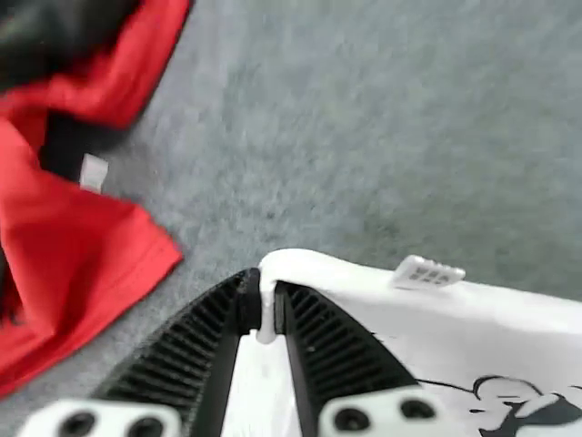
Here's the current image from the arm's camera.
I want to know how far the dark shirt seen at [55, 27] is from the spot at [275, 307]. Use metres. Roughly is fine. 0.22m
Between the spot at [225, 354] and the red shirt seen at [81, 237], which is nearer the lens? the spot at [225, 354]
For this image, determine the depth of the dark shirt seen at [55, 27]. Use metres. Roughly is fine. 0.24m
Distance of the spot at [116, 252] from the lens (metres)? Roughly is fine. 0.26m
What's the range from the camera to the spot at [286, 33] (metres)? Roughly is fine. 0.27m
